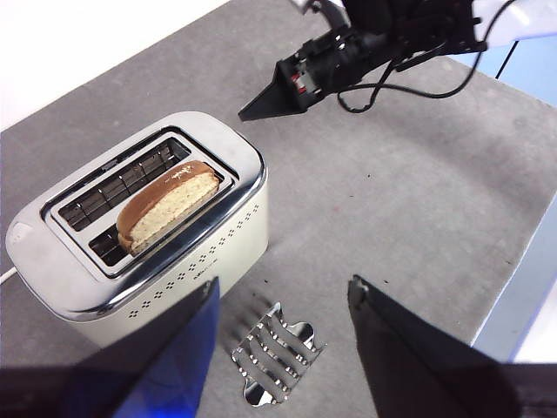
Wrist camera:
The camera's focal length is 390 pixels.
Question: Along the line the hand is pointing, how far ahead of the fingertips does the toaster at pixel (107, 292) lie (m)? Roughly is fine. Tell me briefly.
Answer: Approx. 0.19 m.

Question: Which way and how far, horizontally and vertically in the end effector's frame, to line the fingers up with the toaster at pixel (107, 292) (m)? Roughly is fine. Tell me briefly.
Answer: It's 0.15 m to the left and 0.12 m down.

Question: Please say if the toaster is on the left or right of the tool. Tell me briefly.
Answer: My answer: left.

